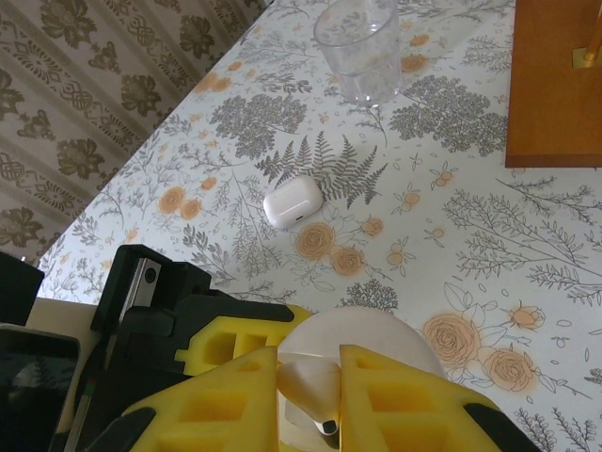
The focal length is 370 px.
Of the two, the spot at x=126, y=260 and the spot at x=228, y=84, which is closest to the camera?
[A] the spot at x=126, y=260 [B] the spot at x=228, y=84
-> [A] the spot at x=126, y=260
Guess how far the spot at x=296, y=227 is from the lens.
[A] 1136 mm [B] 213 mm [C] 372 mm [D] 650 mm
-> [C] 372 mm
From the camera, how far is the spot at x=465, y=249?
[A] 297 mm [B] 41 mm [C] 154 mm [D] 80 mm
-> [A] 297 mm
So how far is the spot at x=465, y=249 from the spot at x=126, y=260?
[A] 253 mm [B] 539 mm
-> [A] 253 mm
